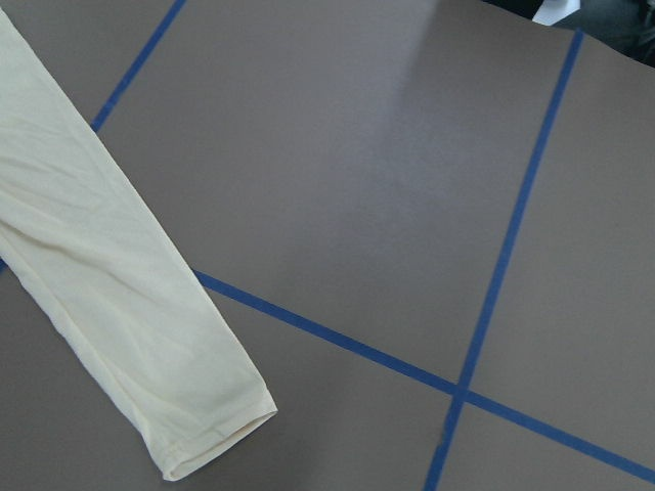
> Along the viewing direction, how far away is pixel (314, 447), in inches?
14.8 in
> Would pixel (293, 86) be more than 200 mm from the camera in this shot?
yes
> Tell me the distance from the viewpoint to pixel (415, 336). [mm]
405 mm
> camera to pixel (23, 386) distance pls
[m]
0.378 m
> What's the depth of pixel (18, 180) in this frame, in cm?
42.7 cm
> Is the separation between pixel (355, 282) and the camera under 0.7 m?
yes
